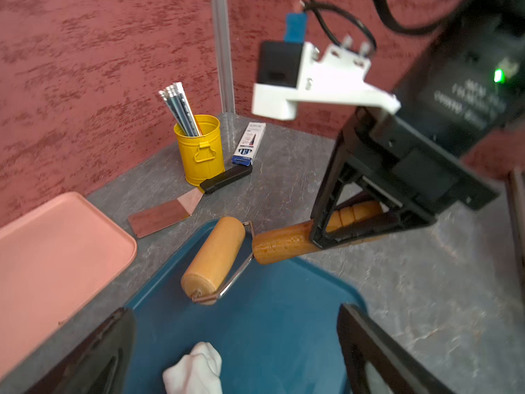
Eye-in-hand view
The approach depth from the fingertips to the dough at pixel 194,370 is about 60mm.
To grasp the roller at pixel 213,255, the jaws have to slide left.
The planar move that aligns the end effector with the dough at pixel 194,370 is 39mm left and 159mm down.
In the pointing direction, the distance still to close between the jaws and the roller at pixel 213,255 is 116mm.
